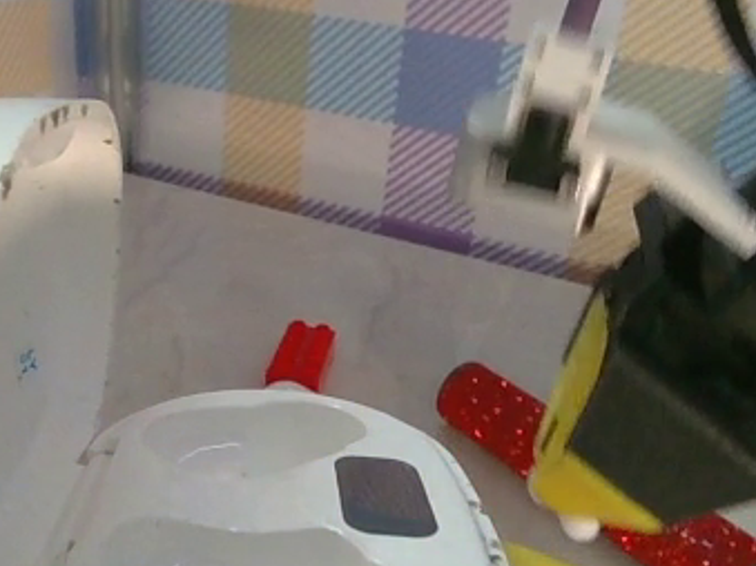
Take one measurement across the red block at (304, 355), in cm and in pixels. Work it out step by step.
Physical size ≈ 3.6 cm
Opposite edges: (274, 350), (331, 360)
Size in the image = √((331 - 274)² + (360 - 350)²) = 58 px
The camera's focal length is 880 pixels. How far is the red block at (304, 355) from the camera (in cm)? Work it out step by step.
Depth = focal length · physical size / size in the image = 880 · 3.6 / 58 = 54.6 cm
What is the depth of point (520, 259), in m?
0.797
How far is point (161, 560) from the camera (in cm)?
6.8
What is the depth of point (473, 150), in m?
0.227
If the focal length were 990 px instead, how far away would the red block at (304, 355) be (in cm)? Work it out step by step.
Depth = focal length · physical size / size in the image = 990 · 3.6 / 58 = 61.4 cm
